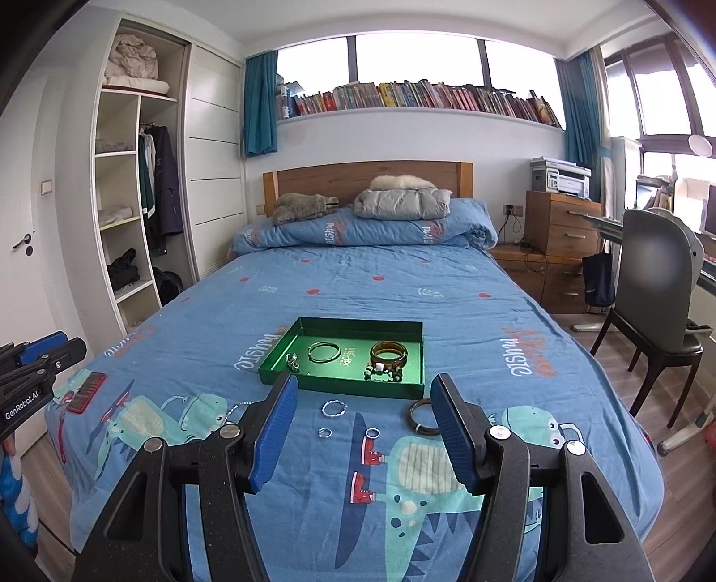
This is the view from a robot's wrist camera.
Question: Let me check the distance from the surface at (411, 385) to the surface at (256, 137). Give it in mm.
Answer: approx 2129 mm

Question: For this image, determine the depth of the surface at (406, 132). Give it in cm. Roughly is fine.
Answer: Looks like 169 cm.

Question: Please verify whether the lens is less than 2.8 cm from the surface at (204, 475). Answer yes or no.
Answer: no

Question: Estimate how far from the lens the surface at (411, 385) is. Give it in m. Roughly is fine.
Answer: About 0.43 m from the camera.

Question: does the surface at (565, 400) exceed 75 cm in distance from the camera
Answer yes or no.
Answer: no

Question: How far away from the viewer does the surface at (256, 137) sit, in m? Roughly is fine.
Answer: The surface at (256, 137) sits about 1.72 m away.

